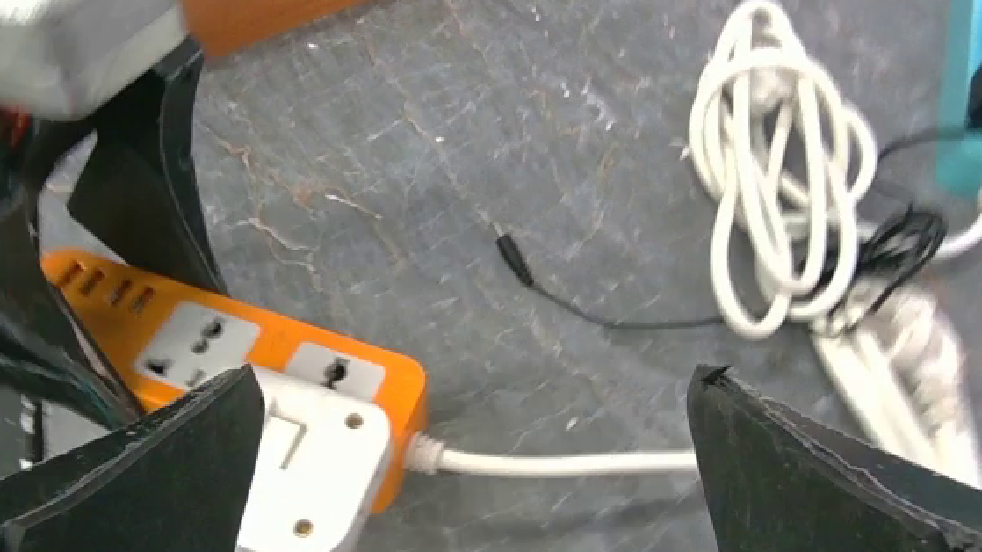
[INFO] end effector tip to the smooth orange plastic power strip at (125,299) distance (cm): 18
